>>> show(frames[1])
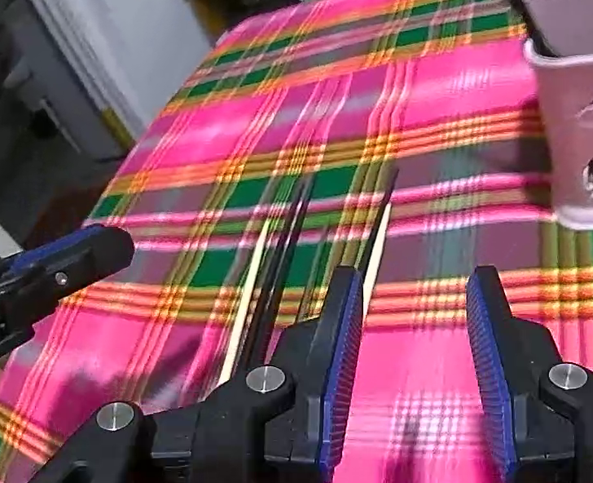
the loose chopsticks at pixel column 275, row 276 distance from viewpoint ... 34 centimetres
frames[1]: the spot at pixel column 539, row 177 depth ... 29 centimetres
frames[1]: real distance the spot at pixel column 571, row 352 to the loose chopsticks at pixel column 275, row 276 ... 20 centimetres
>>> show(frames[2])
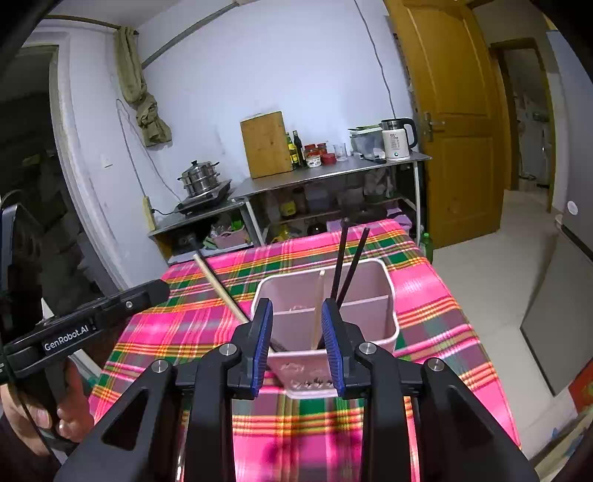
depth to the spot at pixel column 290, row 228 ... 174 centimetres
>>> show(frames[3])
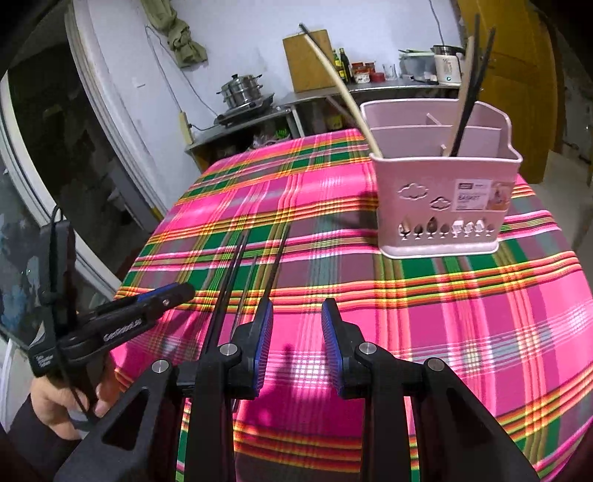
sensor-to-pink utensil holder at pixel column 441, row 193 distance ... 16 centimetres
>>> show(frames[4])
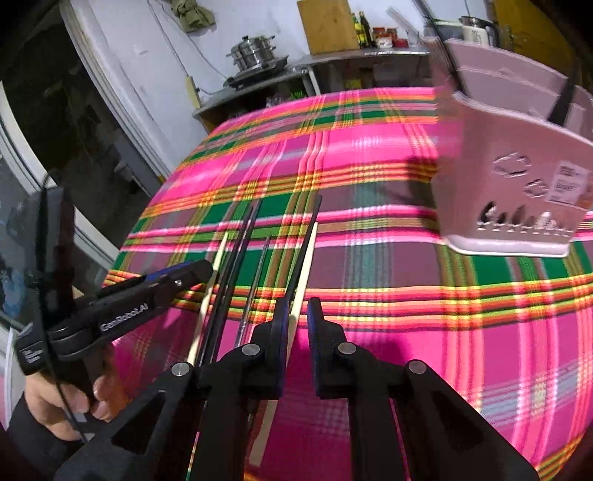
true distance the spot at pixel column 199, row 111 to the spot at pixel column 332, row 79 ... 83 centimetres
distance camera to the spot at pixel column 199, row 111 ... 112 centimetres
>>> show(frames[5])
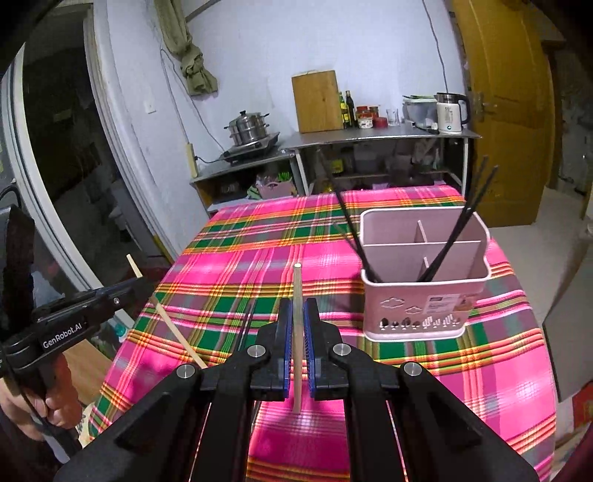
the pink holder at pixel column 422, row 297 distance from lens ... 21 centimetres
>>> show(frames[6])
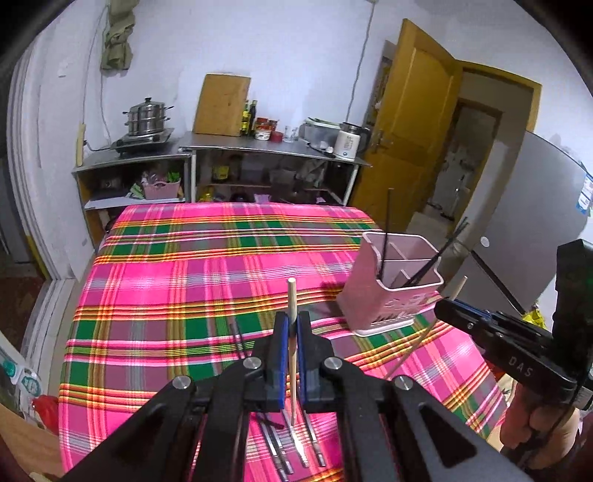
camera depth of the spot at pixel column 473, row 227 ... 228 centimetres
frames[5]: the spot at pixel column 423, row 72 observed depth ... 104 centimetres
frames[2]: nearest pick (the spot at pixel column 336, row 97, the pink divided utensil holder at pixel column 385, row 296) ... The pink divided utensil holder at pixel column 385, row 296
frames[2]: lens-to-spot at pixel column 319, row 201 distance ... 159 centimetres
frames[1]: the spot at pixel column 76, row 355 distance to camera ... 39 centimetres
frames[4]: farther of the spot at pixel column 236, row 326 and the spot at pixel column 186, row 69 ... The spot at pixel column 186, row 69
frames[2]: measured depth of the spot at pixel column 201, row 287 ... 56 centimetres
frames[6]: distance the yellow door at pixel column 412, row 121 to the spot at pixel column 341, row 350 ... 177 centimetres
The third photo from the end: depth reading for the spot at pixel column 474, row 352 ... 10 centimetres
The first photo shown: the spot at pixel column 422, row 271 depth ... 29 centimetres
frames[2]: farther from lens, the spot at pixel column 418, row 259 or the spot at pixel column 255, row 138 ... The spot at pixel column 255, row 138
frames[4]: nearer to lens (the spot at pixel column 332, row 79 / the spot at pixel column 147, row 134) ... The spot at pixel column 147, row 134
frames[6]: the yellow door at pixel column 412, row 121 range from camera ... 134 centimetres
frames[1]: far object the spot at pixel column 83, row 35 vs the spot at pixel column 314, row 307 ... The spot at pixel column 83, row 35
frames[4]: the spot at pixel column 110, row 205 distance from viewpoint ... 225 centimetres
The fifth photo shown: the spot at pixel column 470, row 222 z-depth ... 22 centimetres
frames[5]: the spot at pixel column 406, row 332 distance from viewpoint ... 26 centimetres
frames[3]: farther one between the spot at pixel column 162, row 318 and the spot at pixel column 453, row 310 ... The spot at pixel column 162, row 318
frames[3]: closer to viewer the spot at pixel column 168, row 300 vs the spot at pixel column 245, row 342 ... The spot at pixel column 245, row 342
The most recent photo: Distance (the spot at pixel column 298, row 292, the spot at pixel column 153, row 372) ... 27 centimetres
